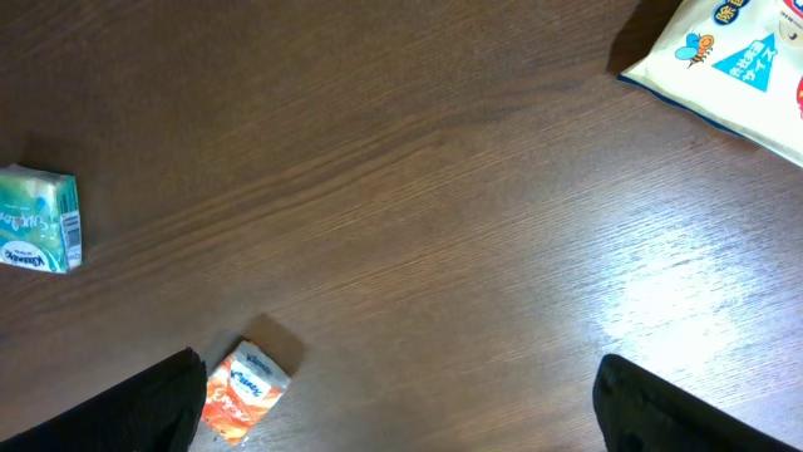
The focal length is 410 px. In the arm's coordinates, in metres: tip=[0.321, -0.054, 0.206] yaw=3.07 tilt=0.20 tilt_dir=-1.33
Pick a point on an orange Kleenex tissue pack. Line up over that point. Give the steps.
Orange Kleenex tissue pack: at (246, 383)
Going straight down, the gripper lands at: (418, 205)
Error right in the picture ≈ -0.138 m
Error up in the picture ≈ -0.149 m
Picture right, in the arm's axes = (cos(yaw), sin(yaw)) = (cos(3.07), sin(3.07)) = (-0.997, 0.072)
Picture up, in the arm's axes = (-sin(yaw), cos(yaw)) = (-0.072, -0.997)
Move = error right × picture right + error up × picture up = -0.138 × (-0.997, 0.072) + (-0.149) × (-0.072, -0.997) = (0.148, 0.139) m
New position = tip + move = (0.321, -0.054) + (0.148, 0.139) = (0.469, 0.085) m
Length of the move = √(0.148² + 0.139²) = 0.203 m
Lined up already (within 0.02 m)? 0.203 ≥ 0.02, so no
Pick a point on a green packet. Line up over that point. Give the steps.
Green packet: at (40, 219)
Going straight down, the gripper lands at: (418, 205)
Error right in the picture ≈ -0.277 m
Error up in the picture ≈ -0.010 m
Picture right, in the arm's axes = (cos(yaw), sin(yaw)) = (cos(3.07), sin(3.07)) = (-0.997, 0.072)
Picture up, in the arm's axes = (-sin(yaw), cos(yaw)) = (-0.072, -0.997)
Move = error right × picture right + error up × picture up = -0.277 × (-0.997, 0.072) + (-0.010) × (-0.072, -0.997) = (0.277, -0.010) m
New position = tip + move = (0.321, -0.054) + (0.277, -0.010) = (0.598, -0.064) m
Length of the move = √(0.277² + (-0.010)²) = 0.277 m
Lined up already (within 0.02 m)? 0.277 ≥ 0.02, so no
